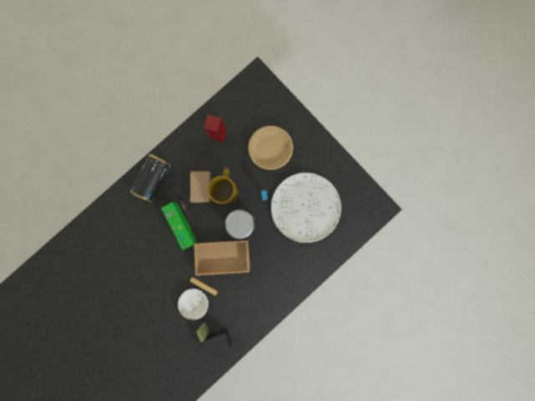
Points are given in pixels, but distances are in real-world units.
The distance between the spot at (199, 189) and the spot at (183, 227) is 0.12 meters.
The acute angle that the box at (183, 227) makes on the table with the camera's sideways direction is 62 deg.
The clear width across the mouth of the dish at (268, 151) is 0.12 meters.
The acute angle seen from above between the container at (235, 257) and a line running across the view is 4 deg.
